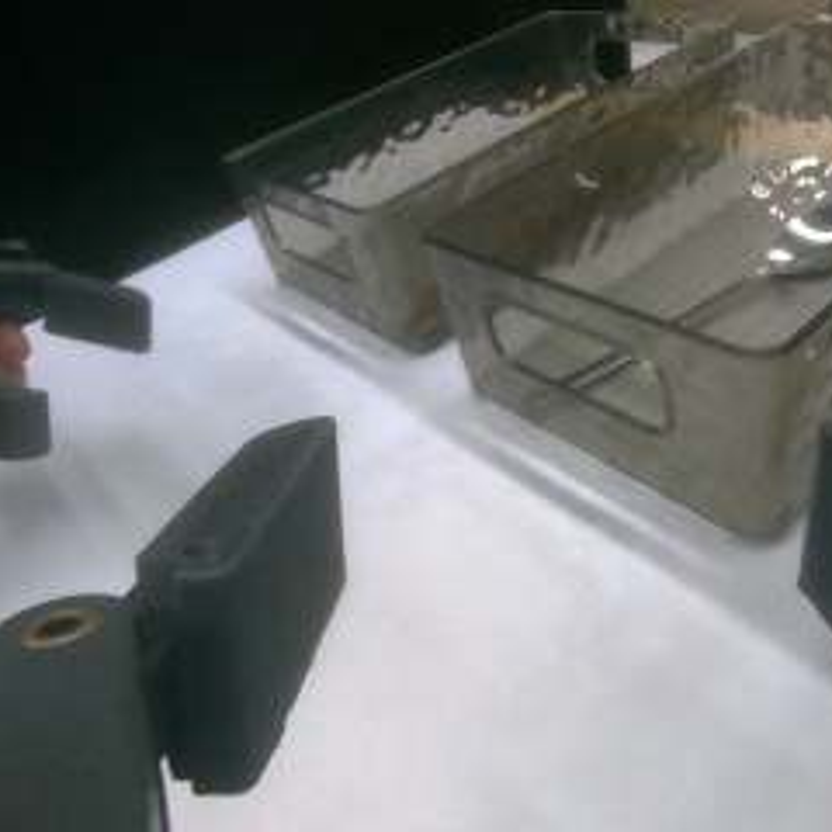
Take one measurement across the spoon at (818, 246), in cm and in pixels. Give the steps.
Physical span: about 3.1 cm
Edges: (809, 208), (825, 272)
Span in pixels = sqrt((825 - 809)^2 + (272 - 208)^2) = 66 px
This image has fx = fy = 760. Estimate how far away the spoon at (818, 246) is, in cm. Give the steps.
Distance = focal length * physical span / span in pixels = 760 * 3.1 / 66 = 35.7 cm
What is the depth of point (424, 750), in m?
0.208
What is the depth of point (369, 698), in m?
0.224
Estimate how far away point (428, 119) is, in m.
0.480
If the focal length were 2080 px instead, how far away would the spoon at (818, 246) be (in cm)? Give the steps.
Distance = focal length * physical span / span in pixels = 2080 * 3.1 / 66 = 97.7 cm
